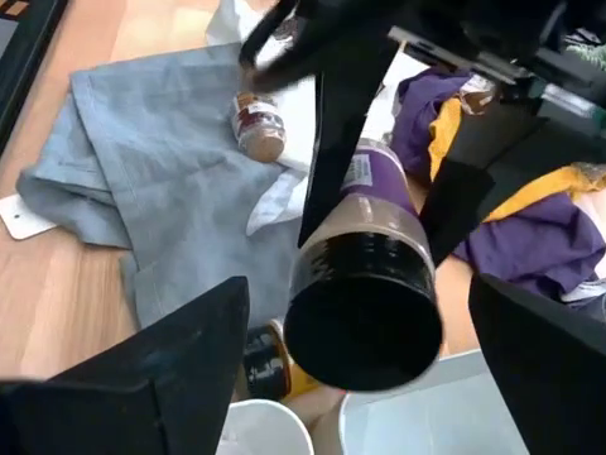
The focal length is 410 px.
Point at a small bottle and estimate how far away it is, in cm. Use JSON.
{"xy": [258, 124], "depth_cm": 32.5}
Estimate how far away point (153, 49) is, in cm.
38.6
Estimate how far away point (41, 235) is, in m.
0.268
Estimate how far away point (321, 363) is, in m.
0.118
